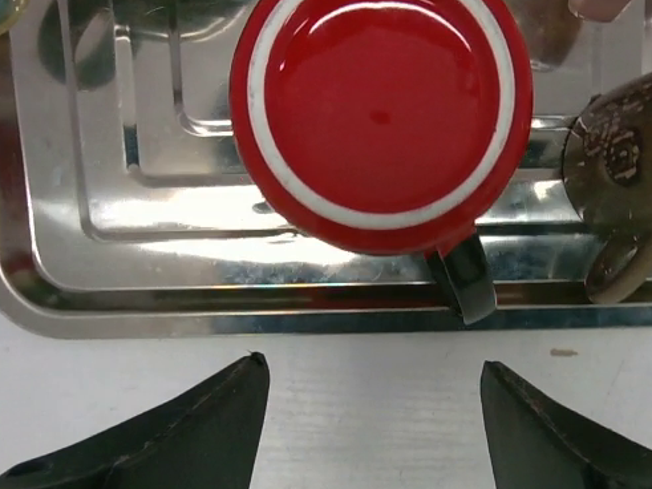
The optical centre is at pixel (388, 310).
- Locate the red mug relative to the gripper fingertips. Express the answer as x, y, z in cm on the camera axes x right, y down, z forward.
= (0.3, -7.1, -1.6)
